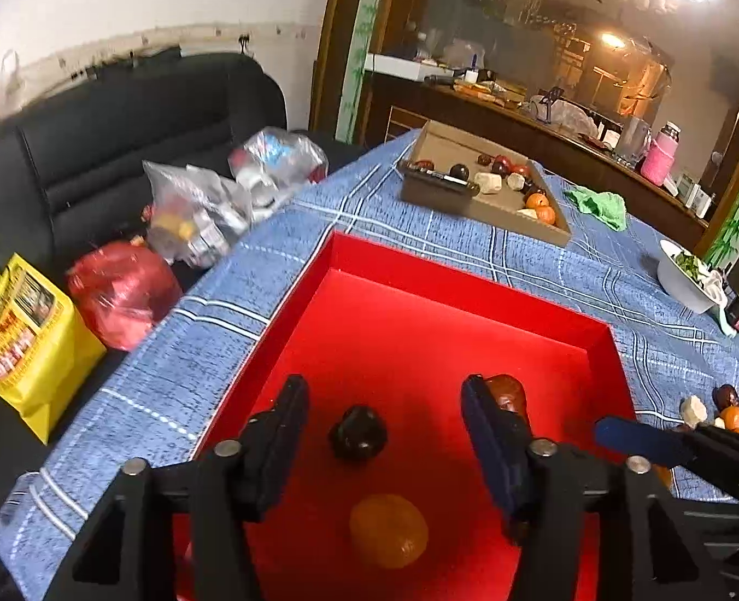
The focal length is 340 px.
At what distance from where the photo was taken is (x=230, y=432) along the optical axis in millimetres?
136

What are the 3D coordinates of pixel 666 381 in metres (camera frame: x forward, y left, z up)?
(0.228, -0.293, -0.083)

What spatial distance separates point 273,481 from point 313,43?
1678mm

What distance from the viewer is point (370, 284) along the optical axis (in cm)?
24.9

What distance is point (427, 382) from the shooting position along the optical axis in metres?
0.195

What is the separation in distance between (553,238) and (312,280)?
0.891ft

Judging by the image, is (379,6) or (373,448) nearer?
(373,448)

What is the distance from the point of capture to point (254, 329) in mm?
194

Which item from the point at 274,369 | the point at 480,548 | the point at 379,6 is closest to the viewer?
the point at 480,548

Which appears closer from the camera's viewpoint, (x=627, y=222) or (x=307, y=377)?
(x=307, y=377)

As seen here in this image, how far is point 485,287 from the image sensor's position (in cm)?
22.5

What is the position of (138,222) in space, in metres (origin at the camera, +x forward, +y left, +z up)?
(0.681, 0.584, 0.191)

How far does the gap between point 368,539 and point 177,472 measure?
0.075 metres

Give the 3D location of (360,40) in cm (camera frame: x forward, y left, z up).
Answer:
(104.6, 5.1, 103.6)

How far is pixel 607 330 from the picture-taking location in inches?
8.59

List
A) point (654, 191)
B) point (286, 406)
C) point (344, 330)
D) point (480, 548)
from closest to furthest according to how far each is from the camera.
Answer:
point (286, 406) → point (480, 548) → point (344, 330) → point (654, 191)

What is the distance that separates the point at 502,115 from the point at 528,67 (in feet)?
0.963

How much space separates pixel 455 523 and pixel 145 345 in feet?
0.659

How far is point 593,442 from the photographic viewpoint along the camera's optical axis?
176mm

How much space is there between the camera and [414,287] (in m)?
0.244

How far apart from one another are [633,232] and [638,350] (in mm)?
405

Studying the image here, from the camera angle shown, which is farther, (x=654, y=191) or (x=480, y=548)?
(x=654, y=191)

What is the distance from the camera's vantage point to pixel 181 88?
720 mm
